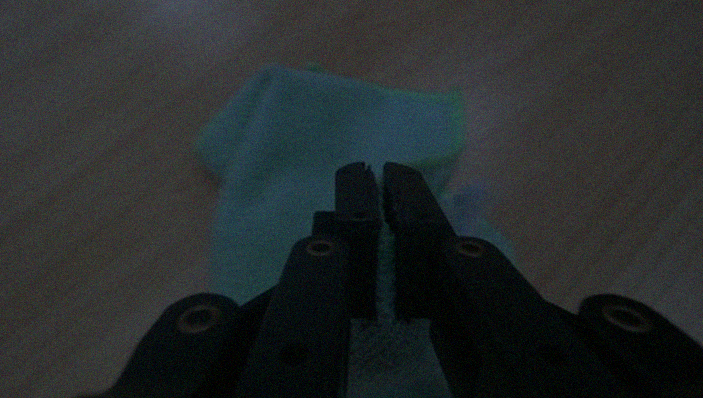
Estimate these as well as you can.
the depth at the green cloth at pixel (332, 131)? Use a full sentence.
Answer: The depth of the green cloth at pixel (332, 131) is 0.180 m.
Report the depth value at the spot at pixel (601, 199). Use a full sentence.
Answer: Relative to the camera, the spot at pixel (601, 199) sits at a depth of 0.173 m.
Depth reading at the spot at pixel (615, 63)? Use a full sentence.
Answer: The spot at pixel (615, 63) is at a depth of 0.197 m.
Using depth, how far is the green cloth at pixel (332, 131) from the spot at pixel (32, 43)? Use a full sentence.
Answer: The 3D distance between the green cloth at pixel (332, 131) and the spot at pixel (32, 43) comes to 0.195 m.
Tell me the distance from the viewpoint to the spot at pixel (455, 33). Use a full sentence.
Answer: The spot at pixel (455, 33) is at a depth of 0.206 m.
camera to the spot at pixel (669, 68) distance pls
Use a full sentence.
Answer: Along the camera's viewing axis, the spot at pixel (669, 68) is 0.194 m out.
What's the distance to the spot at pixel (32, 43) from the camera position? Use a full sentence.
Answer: The spot at pixel (32, 43) appears at a camera distance of 0.214 m.
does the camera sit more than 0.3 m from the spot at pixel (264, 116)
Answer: nope
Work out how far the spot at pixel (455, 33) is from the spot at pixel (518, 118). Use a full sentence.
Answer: The vector from the spot at pixel (455, 33) to the spot at pixel (518, 118) has a length of 0.062 m.
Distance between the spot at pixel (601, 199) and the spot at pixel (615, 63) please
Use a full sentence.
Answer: The actual distance between the spot at pixel (601, 199) and the spot at pixel (615, 63) is close to 0.082 m.
